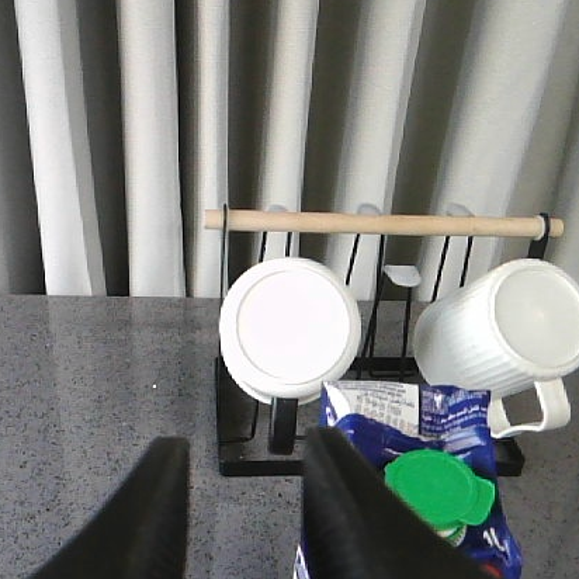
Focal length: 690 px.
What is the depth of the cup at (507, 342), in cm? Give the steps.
Physical size ≈ 9.9 cm
Edge pixels: (474, 281), (553, 427)
Size in the image = √((553 − 474)² + (427 − 281)²) = 166 px
Distance from the camera = focal length × physical size ÷ size in the image = 690 × 9.9 ÷ 166 = 41.2 cm
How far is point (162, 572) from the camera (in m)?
0.087
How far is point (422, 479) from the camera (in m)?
0.235
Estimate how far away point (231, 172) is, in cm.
62.9
